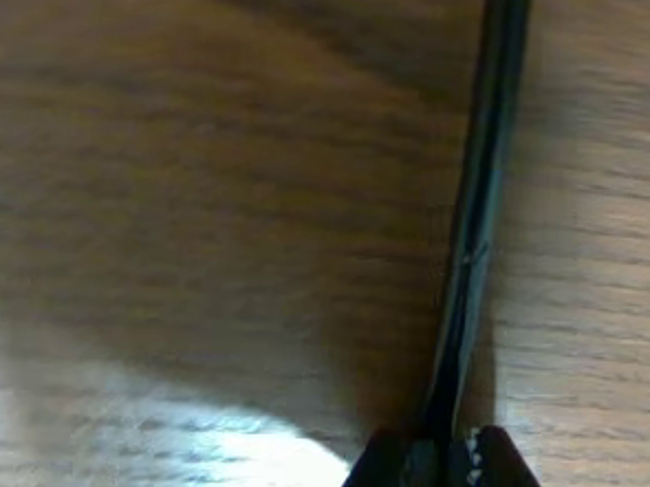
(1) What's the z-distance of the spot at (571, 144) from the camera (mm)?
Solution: 81 millimetres
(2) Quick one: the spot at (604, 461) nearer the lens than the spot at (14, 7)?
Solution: no
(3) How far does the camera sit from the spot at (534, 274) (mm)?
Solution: 88 millimetres
